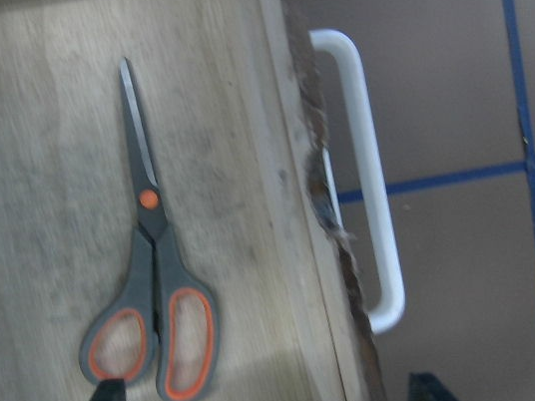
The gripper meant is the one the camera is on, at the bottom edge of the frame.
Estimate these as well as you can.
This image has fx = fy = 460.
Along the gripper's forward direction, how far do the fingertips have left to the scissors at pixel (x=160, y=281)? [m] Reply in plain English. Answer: The fingertips would draw level with the scissors at pixel (x=160, y=281) after a forward move of 0.099 m.
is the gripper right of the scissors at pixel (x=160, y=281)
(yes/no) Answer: Yes
